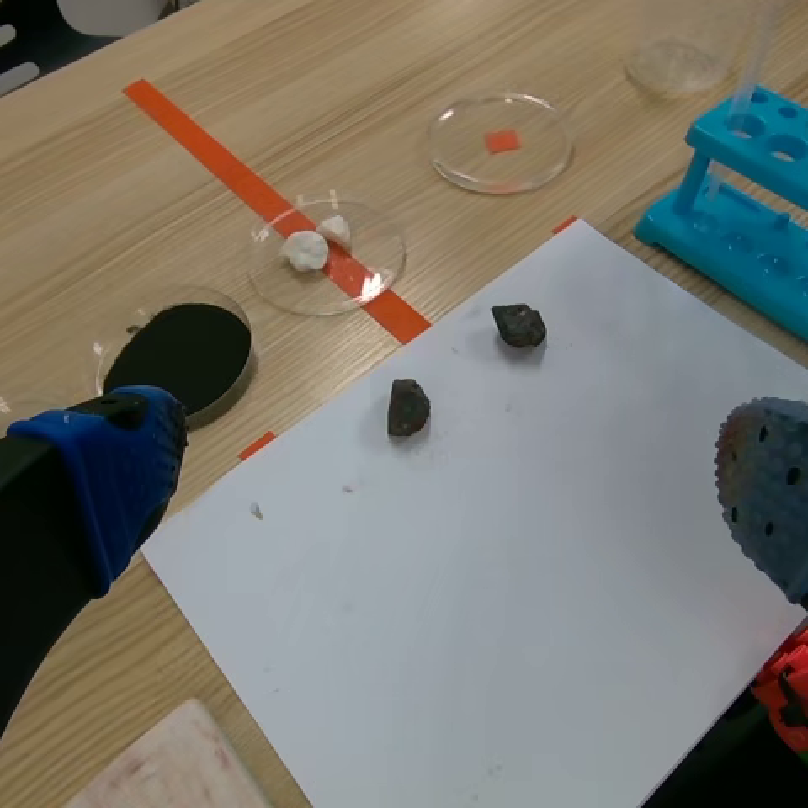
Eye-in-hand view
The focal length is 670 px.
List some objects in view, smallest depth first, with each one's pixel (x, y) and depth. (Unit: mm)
dark rock: [408, 411], 309 mm
dark rock: [520, 325], 328 mm
clear petri dish: [194, 344], 355 mm
white rock: [307, 251], 371 mm
clear petri dish: [356, 276], 375 mm
white rock: [337, 229], 381 mm
clear petri dish: [494, 142], 427 mm

